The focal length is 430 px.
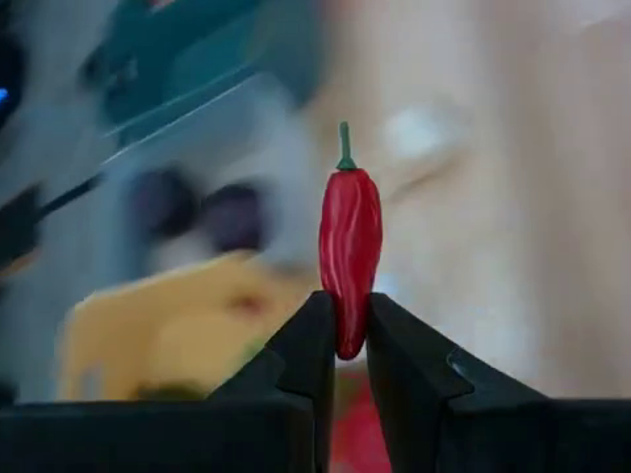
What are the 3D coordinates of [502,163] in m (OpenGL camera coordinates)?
(0.111, 0.043, -0.254)

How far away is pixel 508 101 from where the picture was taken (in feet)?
0.849

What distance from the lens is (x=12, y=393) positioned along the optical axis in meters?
2.141

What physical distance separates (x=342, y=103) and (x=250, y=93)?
0.072m

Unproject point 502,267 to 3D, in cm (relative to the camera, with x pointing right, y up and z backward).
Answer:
(10.6, -1.8, -24.2)

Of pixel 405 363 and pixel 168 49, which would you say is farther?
pixel 168 49

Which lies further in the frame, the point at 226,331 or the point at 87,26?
the point at 87,26

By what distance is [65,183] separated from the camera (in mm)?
2262

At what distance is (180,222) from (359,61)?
7.66 inches

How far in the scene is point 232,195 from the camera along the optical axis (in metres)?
0.299

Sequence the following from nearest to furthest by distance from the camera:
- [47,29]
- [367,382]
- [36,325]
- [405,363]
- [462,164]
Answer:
[405,363] < [367,382] < [462,164] < [36,325] < [47,29]

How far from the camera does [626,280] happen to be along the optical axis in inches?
8.27

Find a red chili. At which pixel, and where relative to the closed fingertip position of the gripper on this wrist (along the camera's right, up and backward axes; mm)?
[350, 250], offset (0, 17, 4)

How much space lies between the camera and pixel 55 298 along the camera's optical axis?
6.847 ft

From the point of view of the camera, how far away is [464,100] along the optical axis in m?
0.274

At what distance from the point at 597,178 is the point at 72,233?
234.6 centimetres

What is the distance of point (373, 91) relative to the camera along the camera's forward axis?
12.39 inches

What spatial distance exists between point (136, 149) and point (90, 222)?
194.2cm
